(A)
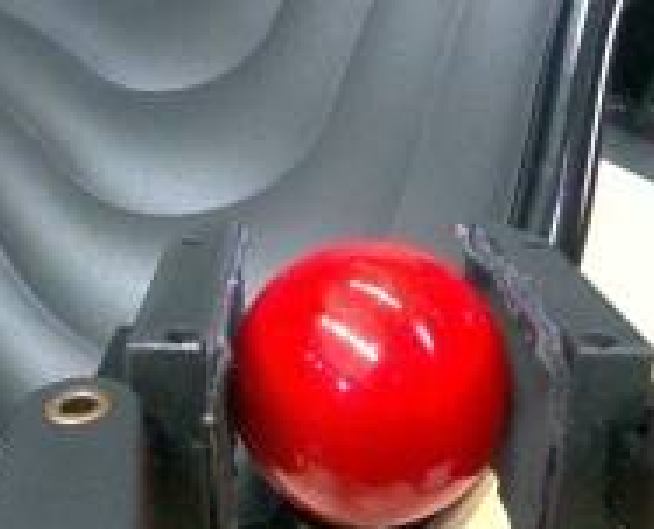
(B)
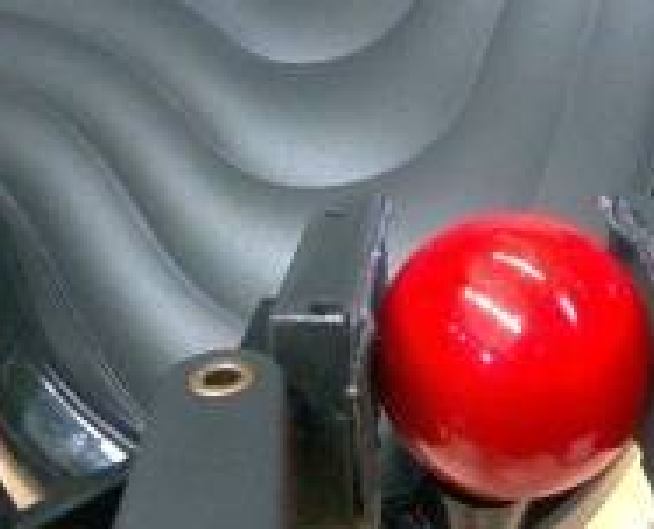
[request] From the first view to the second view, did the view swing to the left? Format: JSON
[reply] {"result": "yes"}
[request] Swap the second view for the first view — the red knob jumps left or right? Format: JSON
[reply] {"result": "left"}
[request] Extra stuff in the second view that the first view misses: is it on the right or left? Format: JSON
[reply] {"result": "left"}
